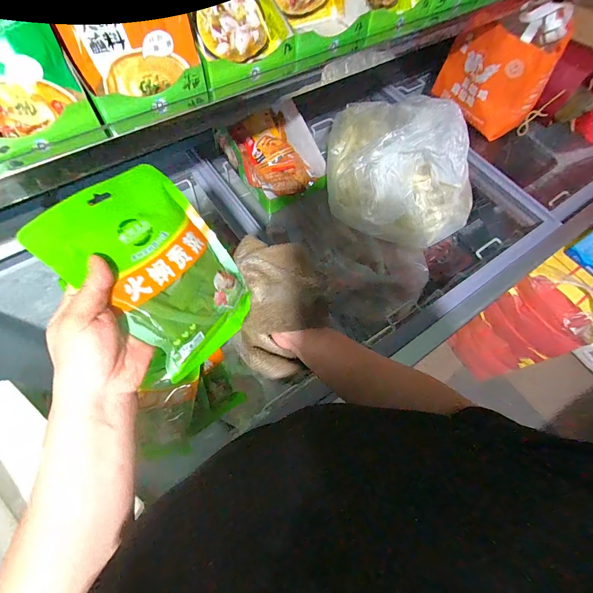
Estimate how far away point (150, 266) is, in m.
0.306
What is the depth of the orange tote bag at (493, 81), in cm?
86.1
